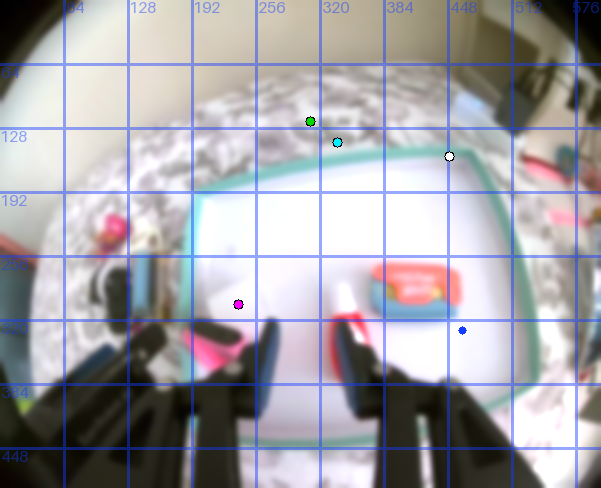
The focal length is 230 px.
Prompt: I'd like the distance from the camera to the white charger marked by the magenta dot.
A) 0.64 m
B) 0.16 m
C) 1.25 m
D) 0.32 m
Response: B) 0.16 m

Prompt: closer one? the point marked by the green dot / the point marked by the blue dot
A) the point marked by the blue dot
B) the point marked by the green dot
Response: A) the point marked by the blue dot

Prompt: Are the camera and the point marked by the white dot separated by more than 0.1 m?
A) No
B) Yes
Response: B) Yes

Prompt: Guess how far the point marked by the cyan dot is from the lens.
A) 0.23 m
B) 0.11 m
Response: A) 0.23 m

